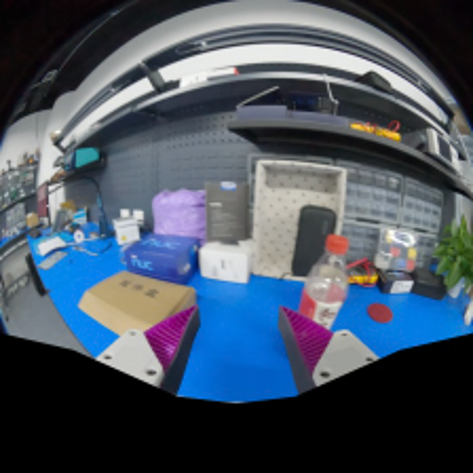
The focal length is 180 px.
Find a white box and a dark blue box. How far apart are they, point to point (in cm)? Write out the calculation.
White box: pixel (224, 260), depth ≈ 52.9 cm
Dark blue box: pixel (161, 256), depth ≈ 46.0 cm
Difference across the image ≈ 16.6 cm
Depth difference = 52.9 − 46.0 = 6.9 cm
Straight-line distance = √(difference across the image² + depth difference²) = √(16.6² + 6.9²) = 18.0 cm
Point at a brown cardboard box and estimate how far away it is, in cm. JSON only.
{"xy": [131, 300], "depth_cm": 32.2}
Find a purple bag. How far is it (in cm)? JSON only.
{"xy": [180, 212], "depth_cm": 61.4}
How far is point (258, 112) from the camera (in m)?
0.441
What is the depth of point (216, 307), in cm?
42.5
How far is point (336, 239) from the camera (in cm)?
20.9
